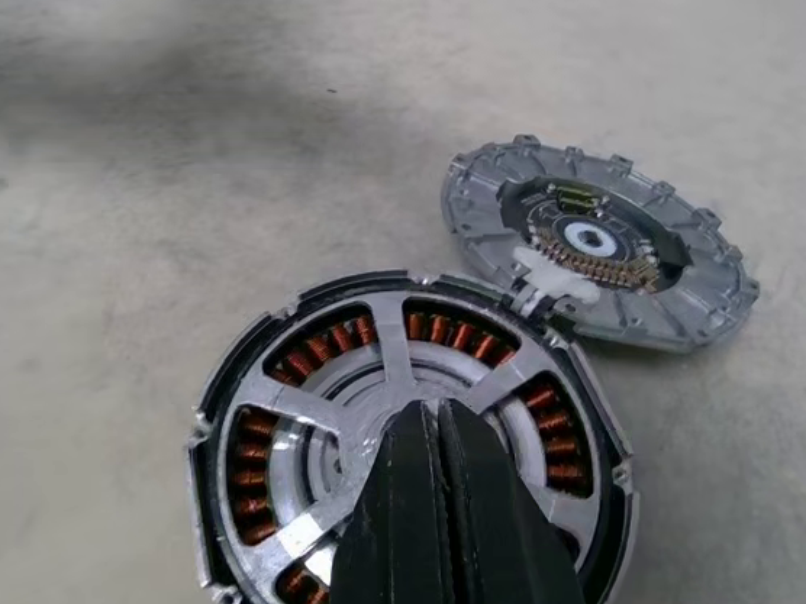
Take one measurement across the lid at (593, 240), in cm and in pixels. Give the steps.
Physical size ≈ 8.4 cm
Edge pixels: (455, 158), (738, 326)
Apparent size = √((738 - 455)² + (326 - 158)²) = 329 px
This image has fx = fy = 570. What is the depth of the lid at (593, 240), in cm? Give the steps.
Distance = focal length × physical size / apparent size = 570 × 8.4 / 329 = 14.6 cm
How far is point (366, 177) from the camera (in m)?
0.17
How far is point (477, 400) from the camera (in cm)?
10.6
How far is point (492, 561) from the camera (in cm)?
6.3
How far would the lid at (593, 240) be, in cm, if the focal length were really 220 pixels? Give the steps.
Distance = focal length × physical size / apparent size = 220 × 8.4 / 329 = 5.6 cm
